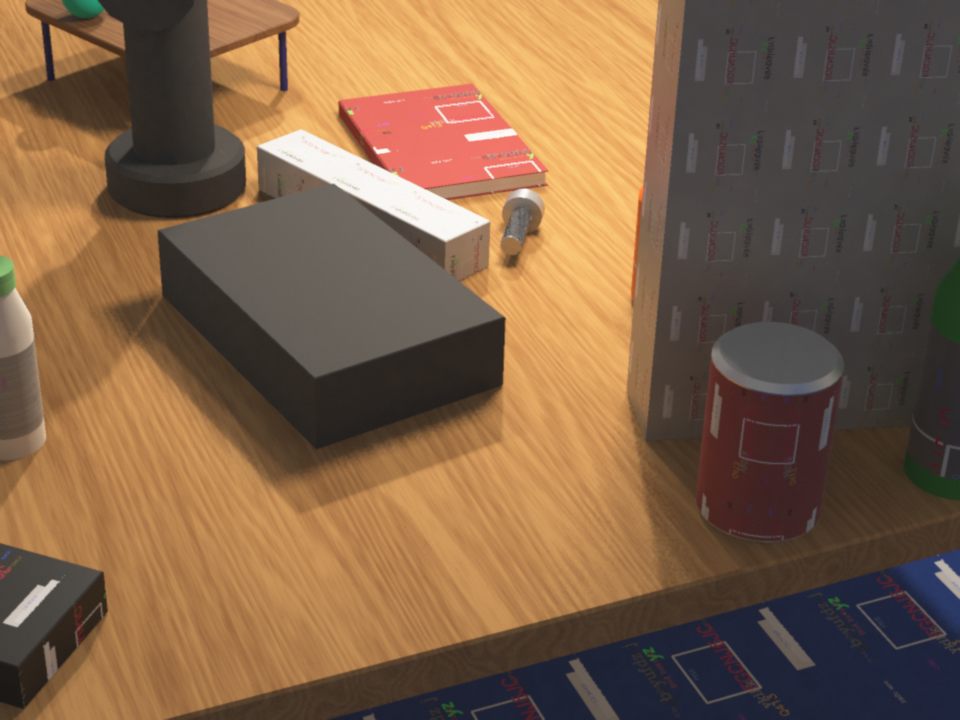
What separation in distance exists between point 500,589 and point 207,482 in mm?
198

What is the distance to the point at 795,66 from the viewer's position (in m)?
1.018

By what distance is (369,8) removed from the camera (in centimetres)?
174.2

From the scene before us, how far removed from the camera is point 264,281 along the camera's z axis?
119.4cm

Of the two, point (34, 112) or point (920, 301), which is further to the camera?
point (34, 112)

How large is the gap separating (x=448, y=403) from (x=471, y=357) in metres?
0.034

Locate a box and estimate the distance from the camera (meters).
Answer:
[381,196], 1.332 meters

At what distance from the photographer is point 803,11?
3.283 feet

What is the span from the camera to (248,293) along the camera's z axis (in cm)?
118.0

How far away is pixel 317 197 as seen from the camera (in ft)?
4.252

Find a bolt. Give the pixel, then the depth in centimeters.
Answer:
(520, 218), 134.3 centimeters

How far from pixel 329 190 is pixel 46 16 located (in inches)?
14.63

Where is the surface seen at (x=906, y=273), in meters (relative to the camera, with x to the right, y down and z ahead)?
(0.257, -0.052, 1.102)

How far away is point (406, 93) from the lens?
1.546 m

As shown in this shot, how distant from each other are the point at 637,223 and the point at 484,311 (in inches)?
5.79

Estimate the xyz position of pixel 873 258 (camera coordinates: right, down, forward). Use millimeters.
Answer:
(235, -61, 1093)

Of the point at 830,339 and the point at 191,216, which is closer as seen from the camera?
the point at 830,339

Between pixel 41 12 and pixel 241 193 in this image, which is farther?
pixel 41 12

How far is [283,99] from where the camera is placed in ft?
5.123
